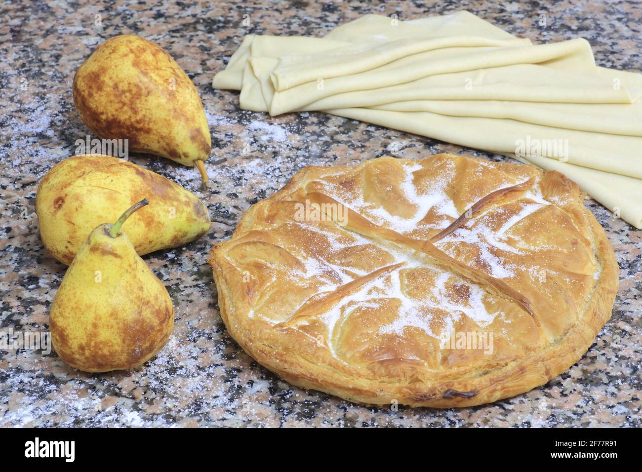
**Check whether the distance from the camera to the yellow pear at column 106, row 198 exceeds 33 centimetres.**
Yes

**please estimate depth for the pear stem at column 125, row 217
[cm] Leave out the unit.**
61.7

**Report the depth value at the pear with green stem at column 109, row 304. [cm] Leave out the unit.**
61.4

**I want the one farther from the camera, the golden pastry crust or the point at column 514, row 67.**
point at column 514, row 67

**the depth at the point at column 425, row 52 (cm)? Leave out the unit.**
88.1

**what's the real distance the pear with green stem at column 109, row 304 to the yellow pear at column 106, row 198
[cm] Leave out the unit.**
8.4

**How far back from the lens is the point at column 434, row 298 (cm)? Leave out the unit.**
65.0

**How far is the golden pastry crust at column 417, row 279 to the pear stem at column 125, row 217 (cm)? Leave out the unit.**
17.3

